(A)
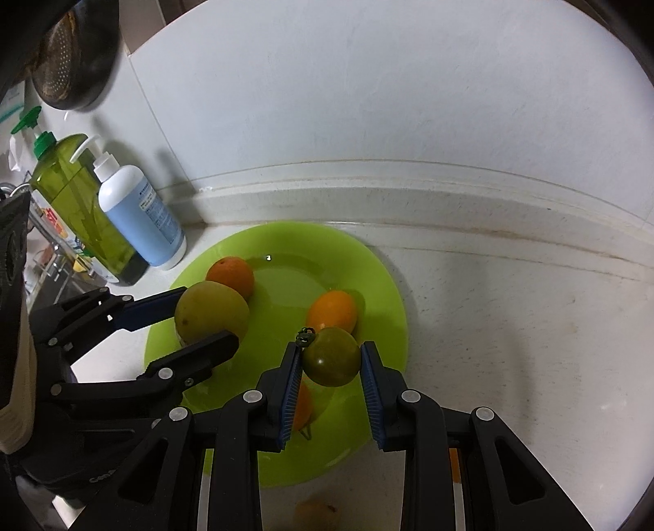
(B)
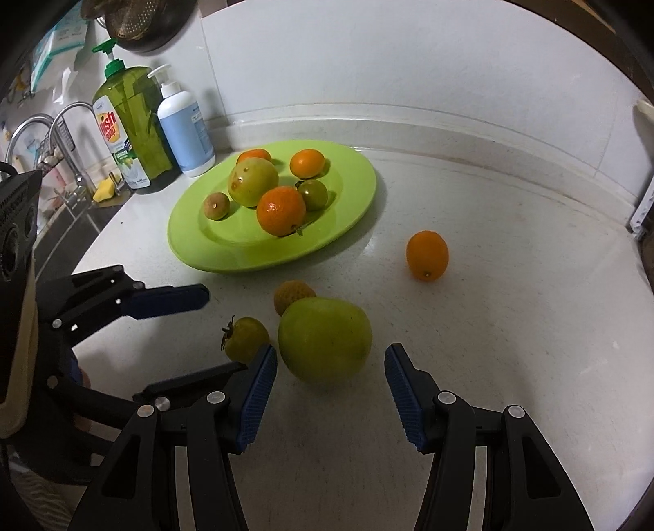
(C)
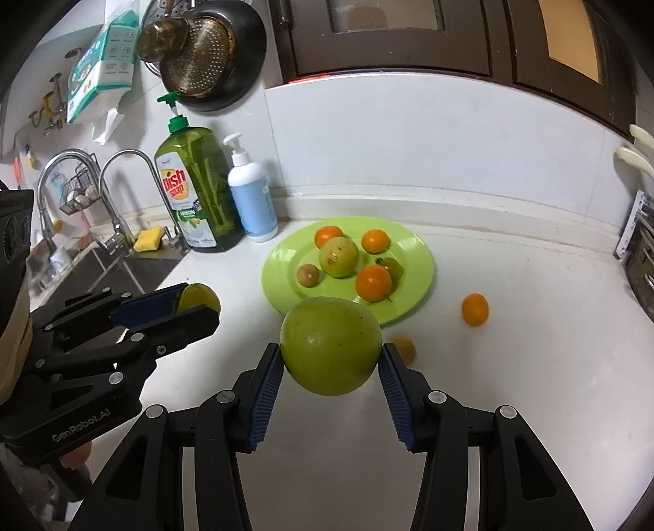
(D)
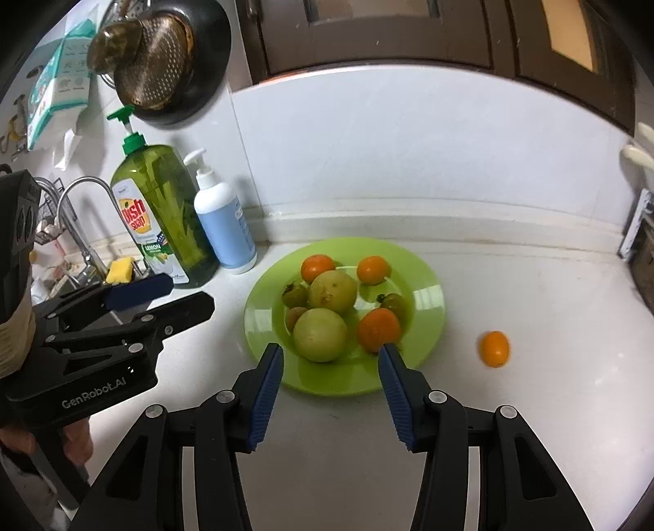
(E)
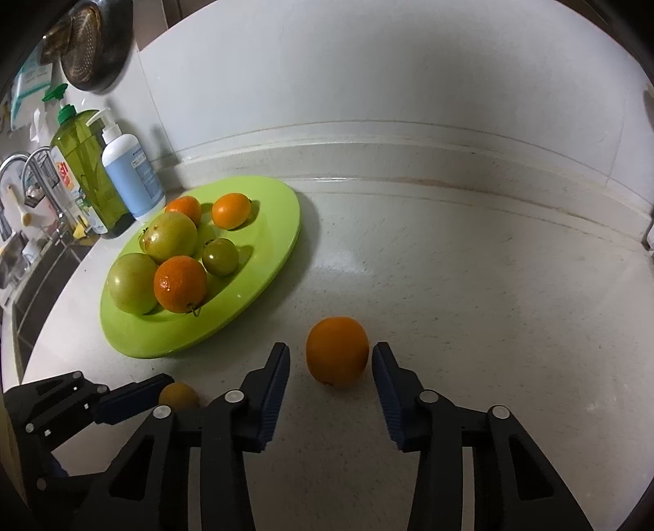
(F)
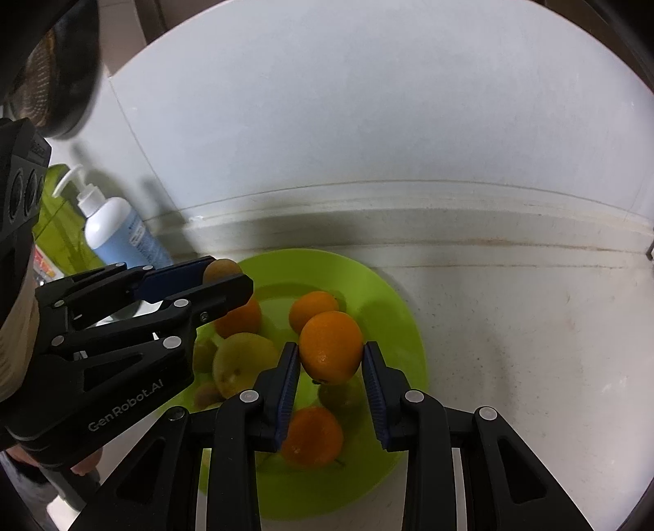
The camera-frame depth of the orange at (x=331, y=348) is 0.11 m.
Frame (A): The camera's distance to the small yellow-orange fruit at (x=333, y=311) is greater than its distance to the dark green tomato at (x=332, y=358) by 0.05 m.
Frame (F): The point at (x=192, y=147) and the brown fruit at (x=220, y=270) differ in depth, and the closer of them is the brown fruit at (x=220, y=270).
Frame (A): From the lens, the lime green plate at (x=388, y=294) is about 0.17 m away.
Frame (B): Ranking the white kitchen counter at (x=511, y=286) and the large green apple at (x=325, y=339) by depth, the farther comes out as the white kitchen counter.
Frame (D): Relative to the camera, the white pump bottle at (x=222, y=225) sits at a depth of 0.30 m.
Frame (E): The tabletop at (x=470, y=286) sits 0.15 m from the camera.
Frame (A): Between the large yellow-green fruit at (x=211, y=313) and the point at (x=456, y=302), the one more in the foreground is the large yellow-green fruit at (x=211, y=313).
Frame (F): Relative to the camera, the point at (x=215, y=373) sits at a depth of 0.14 m.
